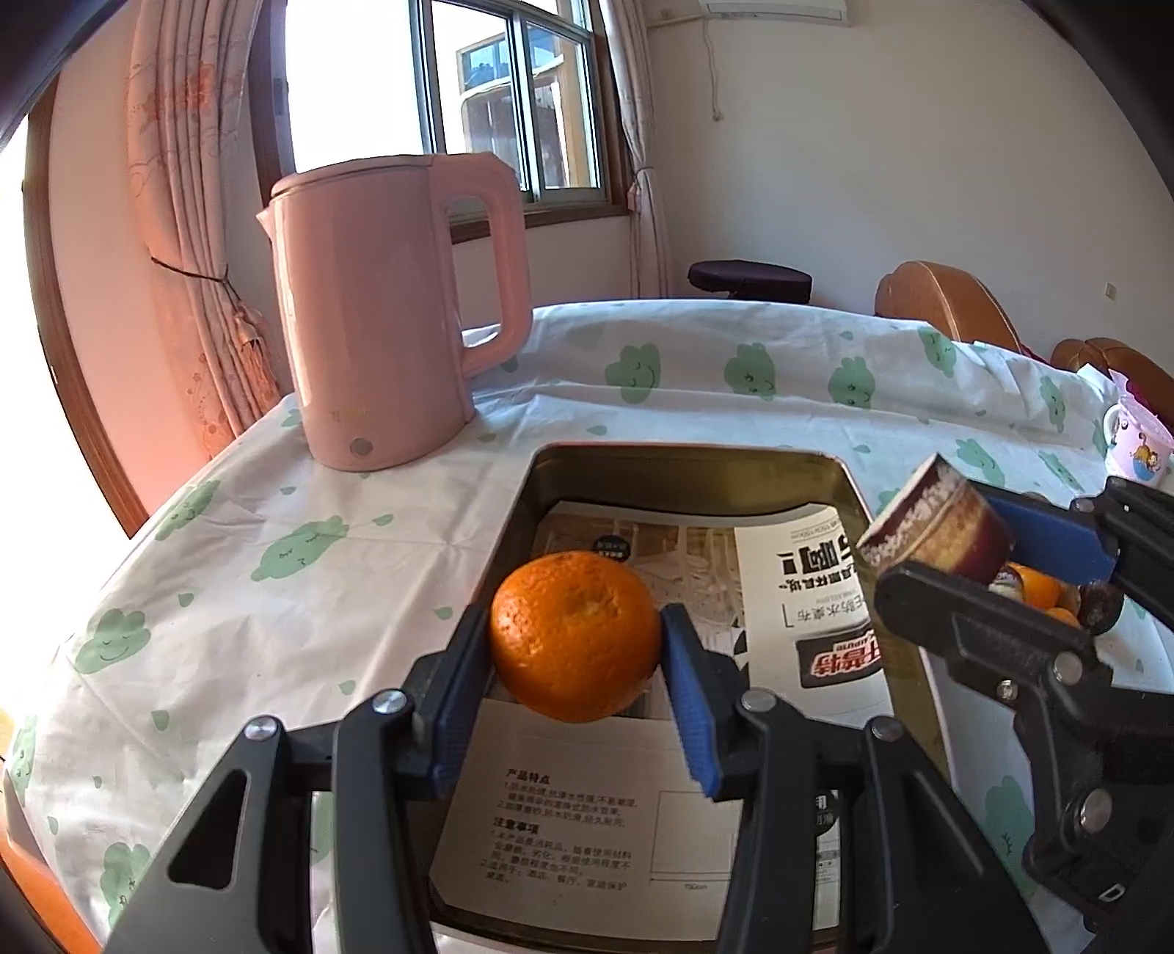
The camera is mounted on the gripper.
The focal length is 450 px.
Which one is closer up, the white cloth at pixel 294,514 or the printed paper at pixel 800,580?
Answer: The printed paper
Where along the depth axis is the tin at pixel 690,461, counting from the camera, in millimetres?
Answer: 213 millimetres
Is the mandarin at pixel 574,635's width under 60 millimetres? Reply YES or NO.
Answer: YES
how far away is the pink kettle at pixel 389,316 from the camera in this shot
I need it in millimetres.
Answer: 256 millimetres
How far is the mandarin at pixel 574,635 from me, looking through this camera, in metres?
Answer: 0.099 metres
